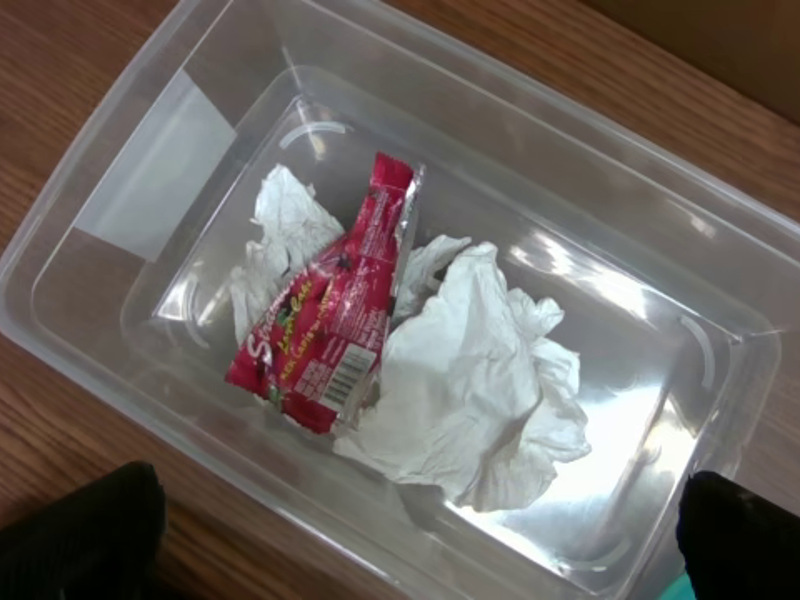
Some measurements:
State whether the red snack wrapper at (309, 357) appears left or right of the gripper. Confirmed: left.
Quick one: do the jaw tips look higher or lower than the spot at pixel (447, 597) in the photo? The jaw tips are higher in the photo.
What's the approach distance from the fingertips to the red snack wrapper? Close to 6.1 inches.
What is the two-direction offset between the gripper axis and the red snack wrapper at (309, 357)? Shift 2.2 inches left and 2.7 inches down.
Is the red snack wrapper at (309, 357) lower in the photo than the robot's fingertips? No.
